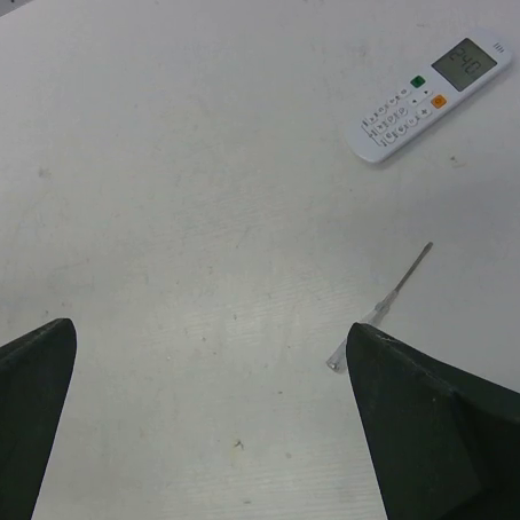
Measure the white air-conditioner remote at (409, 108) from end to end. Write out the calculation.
Physical size ≈ 14.6 cm
Edge pixels: (354, 150), (500, 40)
Size in the image = √((500 - 354)² + (150 - 40)²) = 183 px
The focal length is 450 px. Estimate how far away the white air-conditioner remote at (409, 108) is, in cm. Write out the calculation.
Depth = focal length · physical size / size in the image = 450 · 14.6 / 183 = 35.9 cm
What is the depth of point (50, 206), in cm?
53.2
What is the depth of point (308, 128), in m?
0.43
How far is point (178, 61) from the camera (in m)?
0.50
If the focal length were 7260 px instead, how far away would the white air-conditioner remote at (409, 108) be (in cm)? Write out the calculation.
Depth = focal length · physical size / size in the image = 7260 · 14.6 / 183 = 579.2 cm
